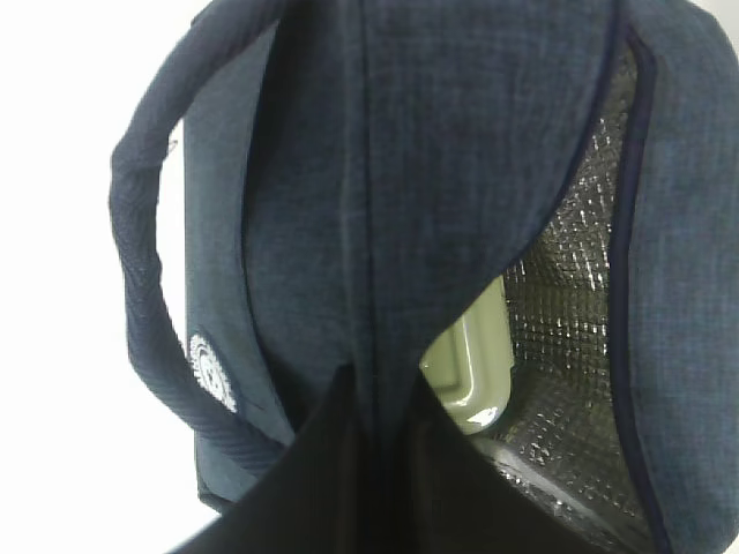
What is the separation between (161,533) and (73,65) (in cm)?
21.0

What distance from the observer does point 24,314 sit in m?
0.247

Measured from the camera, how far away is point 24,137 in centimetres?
24.3

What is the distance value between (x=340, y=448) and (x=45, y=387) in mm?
217

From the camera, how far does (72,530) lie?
0.257 meters

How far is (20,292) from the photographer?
0.246m

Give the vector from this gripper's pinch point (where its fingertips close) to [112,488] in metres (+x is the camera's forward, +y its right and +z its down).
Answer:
(0.135, -0.119, 0.069)

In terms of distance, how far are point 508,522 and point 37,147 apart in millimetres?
250

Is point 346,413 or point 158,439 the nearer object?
point 346,413

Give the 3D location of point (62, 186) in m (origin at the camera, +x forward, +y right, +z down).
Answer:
(0.244, -0.133, -0.032)

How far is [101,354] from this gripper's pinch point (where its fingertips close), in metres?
0.179

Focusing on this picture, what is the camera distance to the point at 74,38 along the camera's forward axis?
244 millimetres

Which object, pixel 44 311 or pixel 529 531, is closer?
pixel 529 531

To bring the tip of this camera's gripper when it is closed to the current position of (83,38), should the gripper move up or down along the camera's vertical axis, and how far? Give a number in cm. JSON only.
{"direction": "up", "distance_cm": 12.7}

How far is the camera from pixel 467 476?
0.079 metres

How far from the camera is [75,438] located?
0.826ft

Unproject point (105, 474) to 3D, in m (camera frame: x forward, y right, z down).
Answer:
(0.254, -0.119, 0.095)

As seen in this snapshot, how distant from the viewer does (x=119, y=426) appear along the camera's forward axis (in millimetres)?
254

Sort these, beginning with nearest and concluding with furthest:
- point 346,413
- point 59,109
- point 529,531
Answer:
point 529,531 < point 346,413 < point 59,109

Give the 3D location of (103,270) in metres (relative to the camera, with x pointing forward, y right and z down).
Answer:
(0.249, -0.118, 0.004)

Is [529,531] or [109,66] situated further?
[109,66]

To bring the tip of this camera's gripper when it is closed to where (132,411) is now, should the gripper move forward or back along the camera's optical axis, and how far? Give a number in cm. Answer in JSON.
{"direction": "forward", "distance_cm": 13.4}

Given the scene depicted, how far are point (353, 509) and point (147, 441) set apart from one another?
0.216 m

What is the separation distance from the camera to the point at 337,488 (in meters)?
0.074

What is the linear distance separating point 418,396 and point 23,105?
0.752ft

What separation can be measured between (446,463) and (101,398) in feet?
0.714

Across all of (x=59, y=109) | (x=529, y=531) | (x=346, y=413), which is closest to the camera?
(x=529, y=531)
